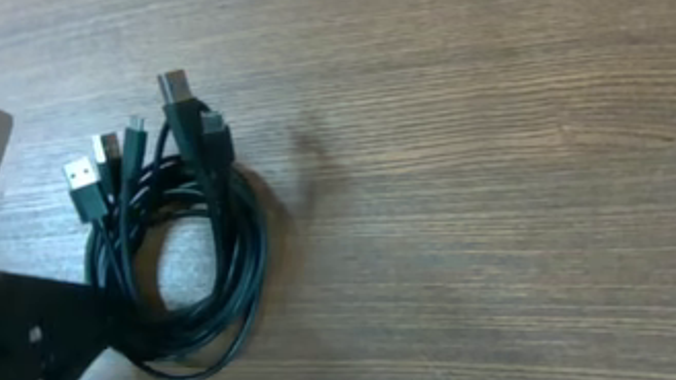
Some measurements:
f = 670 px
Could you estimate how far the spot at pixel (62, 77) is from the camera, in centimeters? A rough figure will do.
39 centimeters
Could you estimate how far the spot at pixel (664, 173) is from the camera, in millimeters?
262 millimeters
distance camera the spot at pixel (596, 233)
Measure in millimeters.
266 millimeters
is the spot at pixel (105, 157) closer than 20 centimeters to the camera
no
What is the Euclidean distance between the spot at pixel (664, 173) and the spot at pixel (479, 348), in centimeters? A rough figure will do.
11 centimeters
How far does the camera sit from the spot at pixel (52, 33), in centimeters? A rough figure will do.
40 centimeters
